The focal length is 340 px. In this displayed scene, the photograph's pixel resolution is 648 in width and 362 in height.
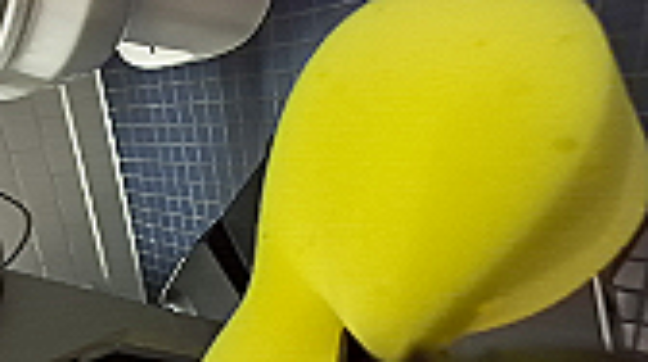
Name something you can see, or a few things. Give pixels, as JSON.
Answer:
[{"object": "bright yellow sponge", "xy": [445, 182]}]

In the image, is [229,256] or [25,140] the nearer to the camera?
[229,256]

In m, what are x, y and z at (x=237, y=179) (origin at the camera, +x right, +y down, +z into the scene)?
(-0.196, -0.013, 0.854)

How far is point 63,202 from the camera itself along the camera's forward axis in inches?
38.79

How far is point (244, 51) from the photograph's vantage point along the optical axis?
2.449ft

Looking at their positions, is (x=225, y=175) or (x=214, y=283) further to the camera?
(x=225, y=175)

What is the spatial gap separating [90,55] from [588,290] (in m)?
0.62

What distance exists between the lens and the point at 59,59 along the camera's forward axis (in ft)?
1.38

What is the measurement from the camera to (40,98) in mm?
916

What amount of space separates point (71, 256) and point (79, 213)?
0.13m

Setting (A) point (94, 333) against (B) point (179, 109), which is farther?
(B) point (179, 109)

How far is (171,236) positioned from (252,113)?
53.7 cm

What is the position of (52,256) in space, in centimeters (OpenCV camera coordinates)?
(-75.8, 20.9, 96.5)

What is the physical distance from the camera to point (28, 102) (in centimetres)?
89.2

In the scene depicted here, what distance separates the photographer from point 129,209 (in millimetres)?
1151

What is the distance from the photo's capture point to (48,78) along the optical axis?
0.45 meters

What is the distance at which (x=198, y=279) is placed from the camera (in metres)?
0.56

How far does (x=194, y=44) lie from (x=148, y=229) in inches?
27.26
